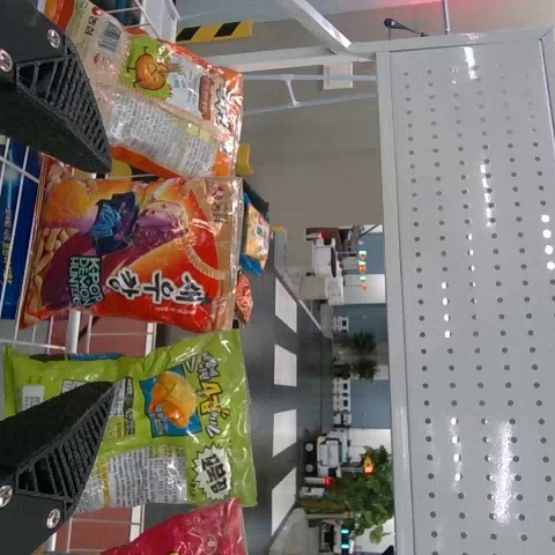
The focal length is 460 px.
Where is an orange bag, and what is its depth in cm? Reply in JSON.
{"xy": [171, 106], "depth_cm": 46.6}
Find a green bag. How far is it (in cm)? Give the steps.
Location: (176, 445)
Edges: (123, 356), (134, 506)
Size in pixels = √((134 - 123)² + (506 - 356)²) = 150 px
True size ≈ 13.1 cm
Distance from the camera = focal length · true size / size in pixels = 460 · 13.1 / 150 = 40.2 cm
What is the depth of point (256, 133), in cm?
185.8
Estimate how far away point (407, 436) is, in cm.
39.6
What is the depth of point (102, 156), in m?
0.162
